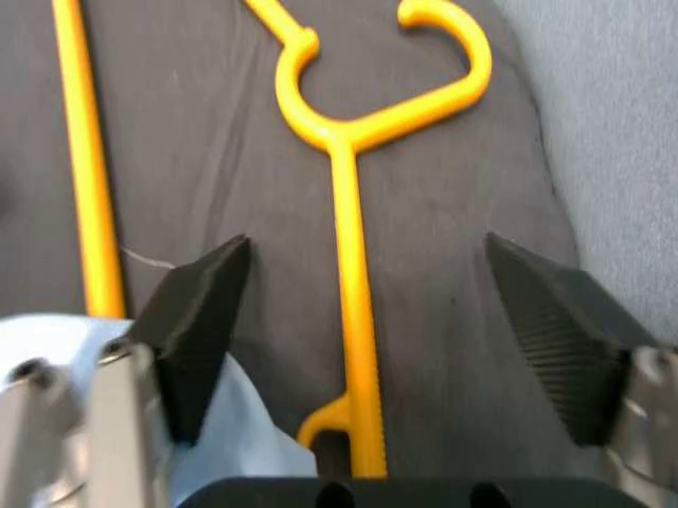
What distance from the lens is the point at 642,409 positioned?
7.2 cm

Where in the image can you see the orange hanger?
(344, 212)

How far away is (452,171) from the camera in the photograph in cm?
16.7

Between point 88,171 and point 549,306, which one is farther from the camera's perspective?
point 88,171

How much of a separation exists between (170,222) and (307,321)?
6.9 centimetres

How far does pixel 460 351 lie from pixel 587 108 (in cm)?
11.7

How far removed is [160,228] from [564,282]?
0.501 ft

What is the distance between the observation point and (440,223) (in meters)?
0.159

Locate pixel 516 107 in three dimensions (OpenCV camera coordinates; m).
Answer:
(0.099, -0.061, 0.187)

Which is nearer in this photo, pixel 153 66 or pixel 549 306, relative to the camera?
pixel 549 306

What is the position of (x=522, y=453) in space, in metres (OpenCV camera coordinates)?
(0.075, 0.059, 0.136)

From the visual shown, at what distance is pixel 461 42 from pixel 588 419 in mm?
161

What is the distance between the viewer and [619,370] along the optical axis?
77 millimetres

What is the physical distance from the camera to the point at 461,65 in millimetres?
187

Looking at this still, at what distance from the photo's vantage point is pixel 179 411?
83mm

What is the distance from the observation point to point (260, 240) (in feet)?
0.495

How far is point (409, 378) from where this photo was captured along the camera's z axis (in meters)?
0.141
